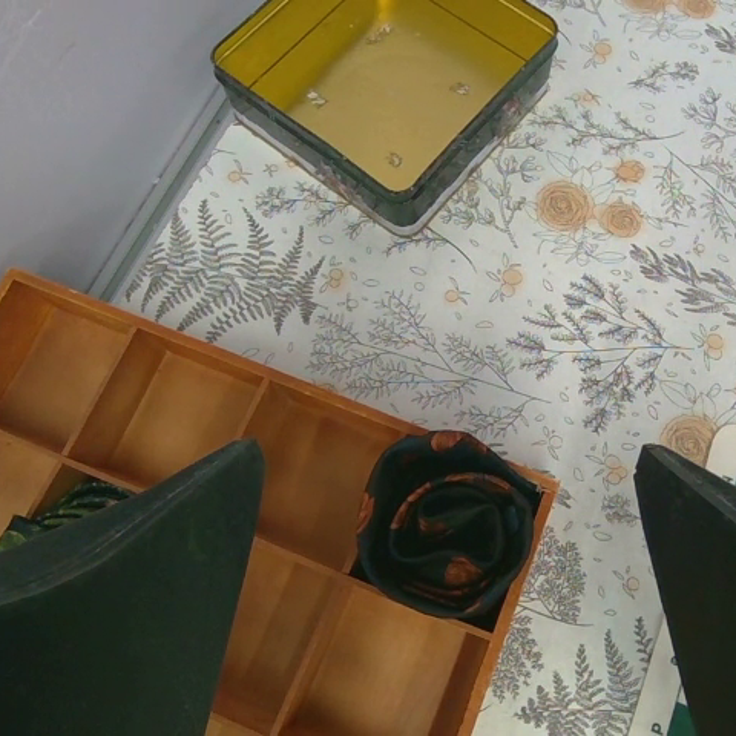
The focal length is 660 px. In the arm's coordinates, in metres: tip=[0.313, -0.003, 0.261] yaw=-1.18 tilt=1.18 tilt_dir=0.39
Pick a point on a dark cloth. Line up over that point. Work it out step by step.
Dark cloth: pixel (446, 512)
Where the gripper would land: (451, 529)
Offset right in the picture ≈ -0.002 m
Offset up in the picture ≈ 0.008 m
Picture right, in the arm's axes = (cos(yaw), sin(yaw)) = (cos(-1.18), sin(-1.18)) = (0.381, -0.925)
Picture up, in the arm's axes = (-sin(yaw), cos(yaw)) = (0.925, 0.381)
Move = offset right * picture right + offset up * picture up = -0.002 * (0.381, -0.925) + 0.008 * (0.925, 0.381) = (0.007, 0.005) m
Goal = tip + move = (0.313, -0.003) + (0.007, 0.005) = (0.320, 0.002) m
Length of the move = sqrt(0.007^2 + 0.005^2) = 0.009 m
Lined up to begin with (within 0.02 m)? 0.009 < 0.02, so yes
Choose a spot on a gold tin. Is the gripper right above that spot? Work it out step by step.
Gold tin: pixel (384, 85)
Where the gripper would land: (451, 529)
Offset right in the picture ≈ -0.052 m
Offset up in the picture ≈ 0.321 m
Picture right, in the arm's axes = (cos(yaw), sin(yaw)) = (cos(-1.18), sin(-1.18)) = (0.381, -0.925)
Picture up, in the arm's axes = (-sin(yaw), cos(yaw)) = (0.925, 0.381)
Move = offset right * picture right + offset up * picture up = -0.052 * (0.381, -0.925) + 0.321 * (0.925, 0.381) = (0.277, 0.170) m
Goal = tip + move = (0.313, -0.003) + (0.277, 0.170) = (0.590, 0.167) m
Length of the move = sqrt(0.277^2 + 0.170^2) = 0.325 m
Lined up (within 0.02 m)? 0.325 >= 0.02, so no
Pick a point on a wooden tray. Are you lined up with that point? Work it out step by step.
Wooden tray: pixel (59, 361)
Where the gripper would land: (451, 529)
Offset right in the picture ≈ -0.247 m
Offset up in the picture ≈ 0.104 m
Picture right, in the arm's axes = (cos(yaw), sin(yaw)) = (cos(-1.18), sin(-1.18)) = (0.381, -0.925)
Picture up, in the arm's axes = (-sin(yaw), cos(yaw)) = (0.925, 0.381)
Move = offset right * picture right + offset up * picture up = -0.247 * (0.381, -0.925) + 0.104 * (0.925, 0.381) = (0.002, 0.268) m
Goal = tip + move = (0.313, -0.003) + (0.002, 0.268) = (0.315, 0.265) m
Length of the move = sqrt(0.002^2 + 0.268^2) = 0.268 m
Lined up (within 0.02 m)? 0.268 >= 0.02, so no
